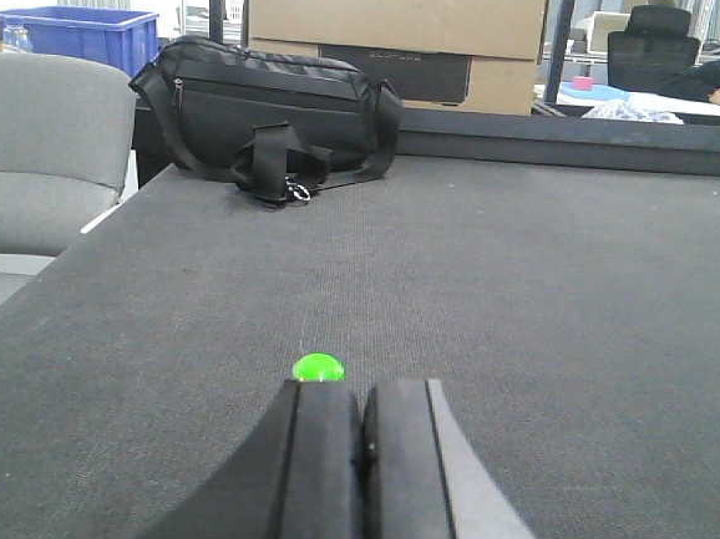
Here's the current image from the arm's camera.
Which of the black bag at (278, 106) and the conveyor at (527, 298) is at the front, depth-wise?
The closer one is the conveyor.
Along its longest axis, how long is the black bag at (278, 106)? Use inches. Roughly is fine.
Probably 14in.
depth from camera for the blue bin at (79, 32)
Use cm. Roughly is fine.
Approximately 147cm.
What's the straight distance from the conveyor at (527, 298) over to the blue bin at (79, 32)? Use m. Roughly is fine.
~1.35m
